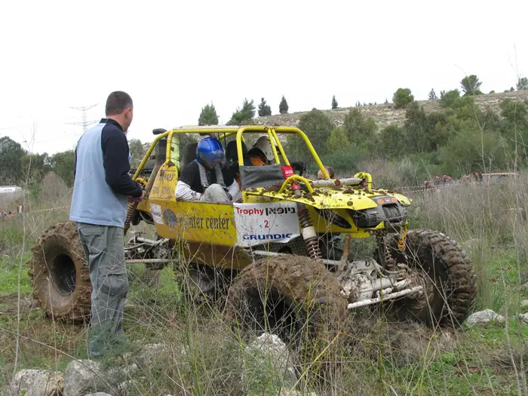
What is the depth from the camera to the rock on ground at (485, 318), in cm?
578.5
